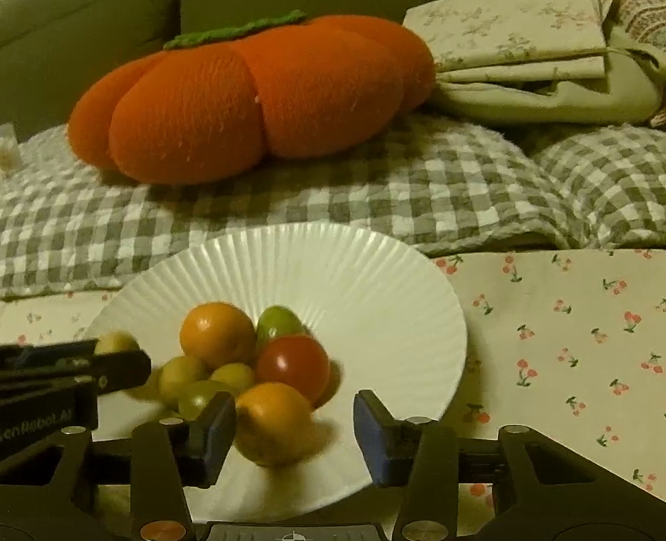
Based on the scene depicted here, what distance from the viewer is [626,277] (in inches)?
10.11

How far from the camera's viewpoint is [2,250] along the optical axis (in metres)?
0.344

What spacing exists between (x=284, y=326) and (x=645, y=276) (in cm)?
24.5

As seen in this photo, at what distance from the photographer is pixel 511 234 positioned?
0.281 m

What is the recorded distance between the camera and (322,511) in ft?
0.568

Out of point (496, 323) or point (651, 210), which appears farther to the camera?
point (651, 210)

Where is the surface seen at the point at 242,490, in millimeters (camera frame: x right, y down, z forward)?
(-34, 85, 155)

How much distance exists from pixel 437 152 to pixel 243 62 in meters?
0.175

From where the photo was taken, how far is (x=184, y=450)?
8.9cm

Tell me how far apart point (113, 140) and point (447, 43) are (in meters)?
0.395

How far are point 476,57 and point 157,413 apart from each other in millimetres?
455

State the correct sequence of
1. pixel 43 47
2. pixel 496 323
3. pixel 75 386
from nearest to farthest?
1. pixel 75 386
2. pixel 496 323
3. pixel 43 47

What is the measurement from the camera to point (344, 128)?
0.315 meters

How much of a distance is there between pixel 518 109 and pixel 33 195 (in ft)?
1.681

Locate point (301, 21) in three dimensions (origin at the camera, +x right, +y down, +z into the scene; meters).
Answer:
(-0.026, -0.235, 0.375)

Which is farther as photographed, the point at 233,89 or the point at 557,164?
the point at 557,164

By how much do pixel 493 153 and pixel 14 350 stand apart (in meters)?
0.380

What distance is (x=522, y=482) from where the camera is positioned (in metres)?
0.067

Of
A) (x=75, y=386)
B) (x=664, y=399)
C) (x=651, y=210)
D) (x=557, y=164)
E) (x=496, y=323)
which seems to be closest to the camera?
(x=75, y=386)

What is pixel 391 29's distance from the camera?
365 mm

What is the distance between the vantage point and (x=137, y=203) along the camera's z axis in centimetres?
34.7

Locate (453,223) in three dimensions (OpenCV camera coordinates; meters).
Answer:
(0.084, -0.033, 0.304)

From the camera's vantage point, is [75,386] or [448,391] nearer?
[75,386]
